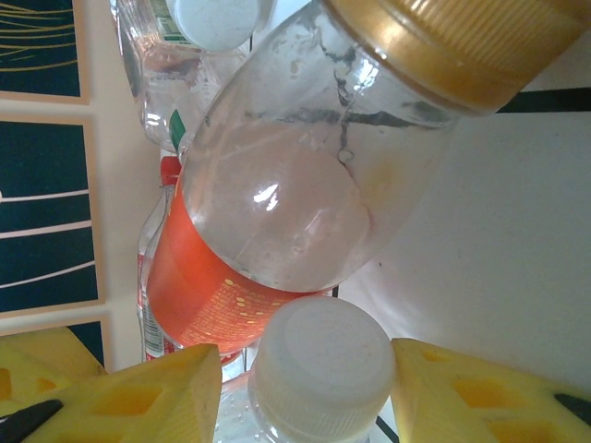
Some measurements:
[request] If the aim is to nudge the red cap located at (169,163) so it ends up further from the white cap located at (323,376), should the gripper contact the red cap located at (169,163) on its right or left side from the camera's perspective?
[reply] right
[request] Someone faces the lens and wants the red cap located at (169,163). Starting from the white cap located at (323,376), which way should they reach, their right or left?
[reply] right
